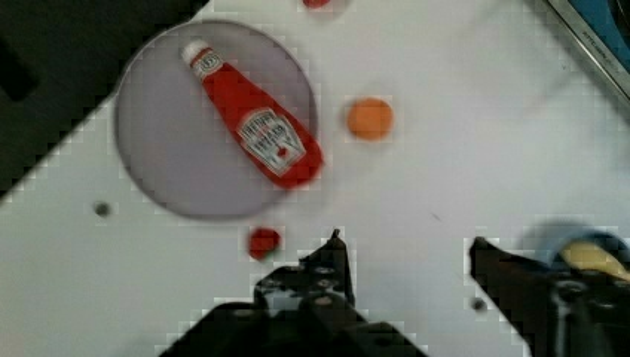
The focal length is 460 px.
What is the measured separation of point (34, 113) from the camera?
4.003ft

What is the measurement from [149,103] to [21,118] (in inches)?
35.53

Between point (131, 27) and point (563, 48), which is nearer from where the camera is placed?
point (563, 48)

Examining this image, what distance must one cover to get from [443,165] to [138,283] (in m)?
0.400

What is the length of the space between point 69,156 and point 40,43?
871mm

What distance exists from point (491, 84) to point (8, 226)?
60.6 centimetres

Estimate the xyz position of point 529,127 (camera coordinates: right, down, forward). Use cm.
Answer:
(26.2, -5.8, 58.0)

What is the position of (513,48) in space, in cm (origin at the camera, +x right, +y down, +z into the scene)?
(24.1, -15.7, 57.9)

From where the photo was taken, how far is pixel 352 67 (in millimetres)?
559

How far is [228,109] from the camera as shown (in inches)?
20.44

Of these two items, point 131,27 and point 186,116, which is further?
point 131,27

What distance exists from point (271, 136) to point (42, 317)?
34.9 cm

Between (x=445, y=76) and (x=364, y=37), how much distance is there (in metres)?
0.112

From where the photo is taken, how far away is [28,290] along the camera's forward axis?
54.1cm

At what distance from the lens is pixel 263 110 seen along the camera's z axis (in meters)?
0.514

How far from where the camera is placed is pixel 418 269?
22.47 inches

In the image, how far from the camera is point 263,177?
55.2 centimetres

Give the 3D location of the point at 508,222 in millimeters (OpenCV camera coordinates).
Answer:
(235, 61, 579)

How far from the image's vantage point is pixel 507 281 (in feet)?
0.498

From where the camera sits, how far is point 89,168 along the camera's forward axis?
1.770 ft

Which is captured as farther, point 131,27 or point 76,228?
point 131,27
